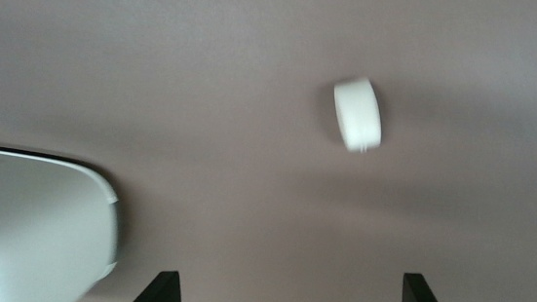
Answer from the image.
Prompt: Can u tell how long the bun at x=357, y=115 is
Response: 6.8 centimeters

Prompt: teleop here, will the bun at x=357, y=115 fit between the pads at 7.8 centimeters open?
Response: yes

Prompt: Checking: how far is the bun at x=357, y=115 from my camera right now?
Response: 34.2 centimeters

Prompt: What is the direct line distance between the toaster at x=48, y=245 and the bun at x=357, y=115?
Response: 28.9 centimeters

